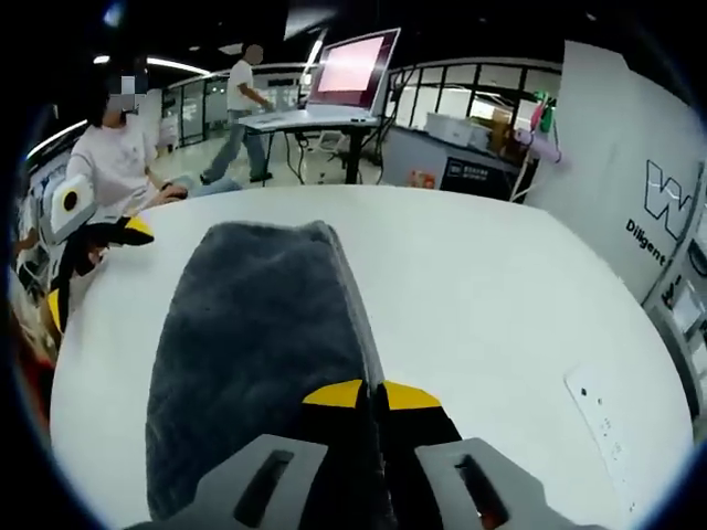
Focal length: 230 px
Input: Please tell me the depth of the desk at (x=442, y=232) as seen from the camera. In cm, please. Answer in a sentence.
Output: The camera sees the desk at (x=442, y=232) at a depth of 34 cm.
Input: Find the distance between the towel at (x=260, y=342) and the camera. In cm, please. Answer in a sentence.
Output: The camera depth at the towel at (x=260, y=342) is 14 cm.
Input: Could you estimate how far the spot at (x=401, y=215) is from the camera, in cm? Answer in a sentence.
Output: Measured from the camera, the spot at (x=401, y=215) is 36 cm away.
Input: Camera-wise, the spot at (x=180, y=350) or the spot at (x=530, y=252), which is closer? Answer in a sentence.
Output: Out of the spot at (x=180, y=350) and the spot at (x=530, y=252), closest to the camera is the spot at (x=180, y=350).
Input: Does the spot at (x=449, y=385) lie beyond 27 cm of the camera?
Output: Nope.
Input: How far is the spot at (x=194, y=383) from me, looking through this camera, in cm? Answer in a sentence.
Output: From the lens, the spot at (x=194, y=383) is about 11 cm away.
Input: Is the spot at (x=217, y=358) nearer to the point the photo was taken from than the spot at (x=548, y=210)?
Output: Yep.
